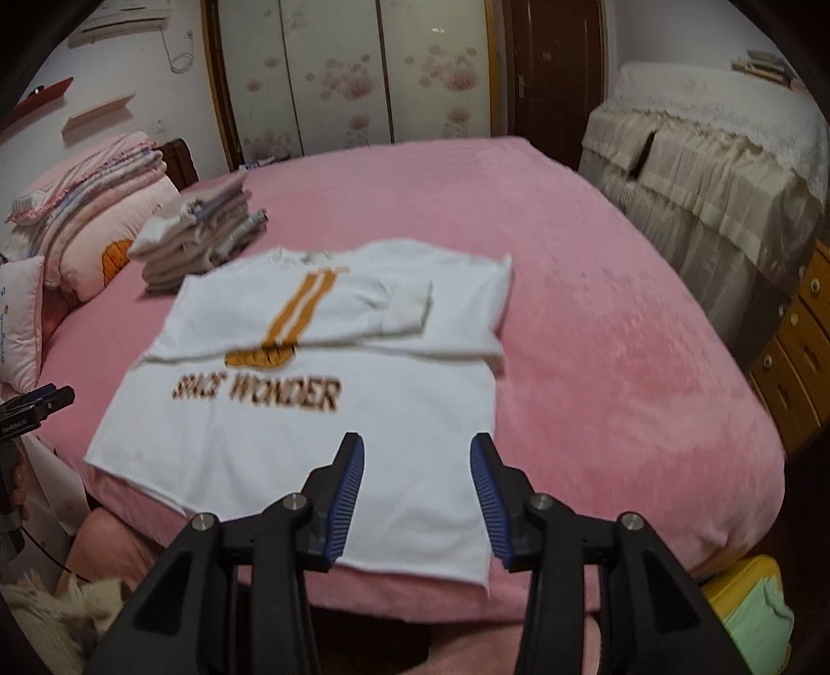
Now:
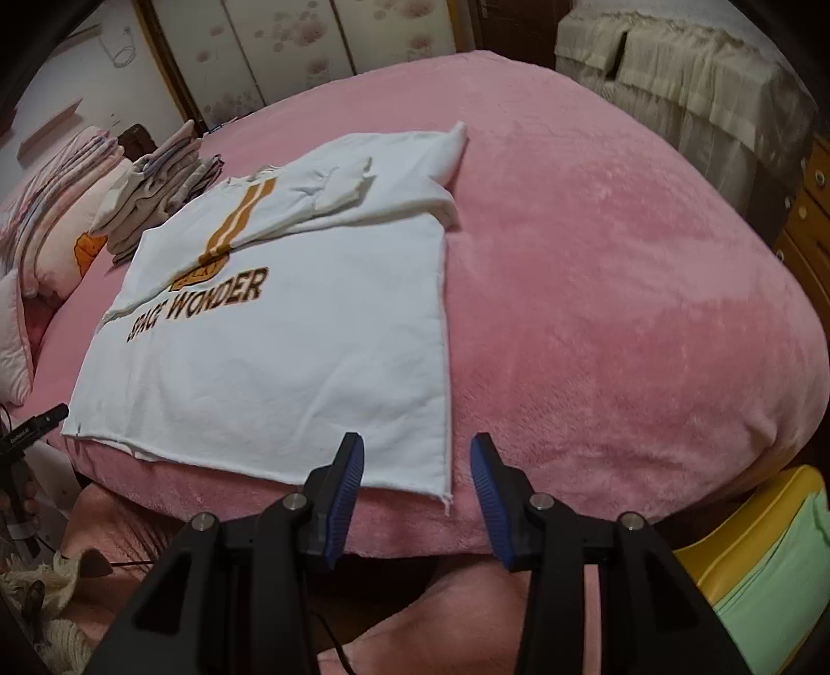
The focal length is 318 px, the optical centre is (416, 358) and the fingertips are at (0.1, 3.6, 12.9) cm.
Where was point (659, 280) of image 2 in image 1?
[648, 436]
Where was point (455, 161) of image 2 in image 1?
[504, 303]
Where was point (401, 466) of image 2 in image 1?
[452, 563]
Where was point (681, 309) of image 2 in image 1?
[660, 459]
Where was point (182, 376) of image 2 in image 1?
[253, 464]
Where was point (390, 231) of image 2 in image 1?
[452, 374]
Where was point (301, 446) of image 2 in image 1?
[379, 545]
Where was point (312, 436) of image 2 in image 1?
[388, 538]
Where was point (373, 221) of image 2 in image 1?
[436, 358]
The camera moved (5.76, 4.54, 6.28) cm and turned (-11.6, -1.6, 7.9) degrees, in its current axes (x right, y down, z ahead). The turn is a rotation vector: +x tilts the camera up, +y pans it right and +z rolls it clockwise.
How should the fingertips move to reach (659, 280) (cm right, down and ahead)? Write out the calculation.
In image 1: (648, 436)
Lens distortion: too large to triangulate
Depth ≈ 15.7 cm
Right of the camera ≈ 15.8 cm
Down from the camera ≈ -5.1 cm
From the fingertips = (right, down, depth) - fingertips = (15.8, -5.1, 15.7) - (0.1, 3.6, 12.9) = (15.7, -8.7, 2.8) cm
Is that point where the fingertips would close? no
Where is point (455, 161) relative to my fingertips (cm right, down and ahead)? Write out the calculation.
In image 1: (504, 303)
Lens distortion: too large to triangulate
Depth ≈ 25.5 cm
Right of the camera ≈ 3.6 cm
Down from the camera ≈ -18.5 cm
From the fingertips = (right, down, depth) - fingertips = (3.6, -18.5, 25.5) - (0.1, 3.6, 12.9) = (3.5, -22.1, 12.6) cm
Is that point where the fingertips would close? no
